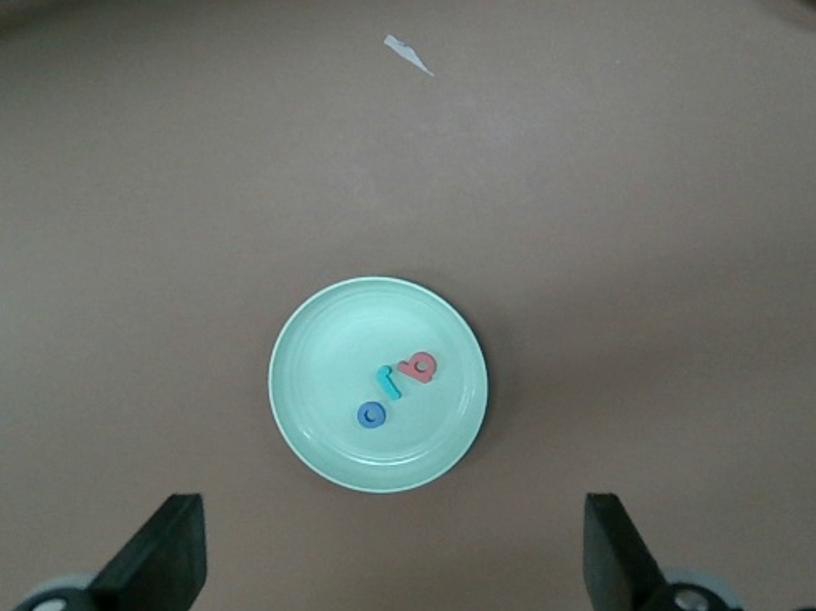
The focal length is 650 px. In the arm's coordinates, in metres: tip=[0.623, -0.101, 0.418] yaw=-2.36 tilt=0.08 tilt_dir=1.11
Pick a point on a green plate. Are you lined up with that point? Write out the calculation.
Green plate: pixel (334, 359)
Where the gripper would land: (462, 279)
Offset right in the picture: about -0.119 m
Offset up in the picture: about -0.073 m
Picture right, in the arm's axes = (cos(yaw), sin(yaw)) = (cos(-2.36), sin(-2.36)) = (-0.710, -0.704)
Picture up, in the arm's axes = (-sin(yaw), cos(yaw)) = (0.704, -0.710)
Move = offset right * picture right + offset up * picture up = -0.119 * (-0.710, -0.704) + (-0.073) * (0.704, -0.710) = (0.033, 0.136) m
New position = tip + move = (0.623, -0.101) + (0.033, 0.136) = (0.656, 0.035) m
Distance to move = sqrt(0.033^2 + 0.136^2) = 0.140 m
Lined up (within 0.02 m)? 0.140 >= 0.02, so no
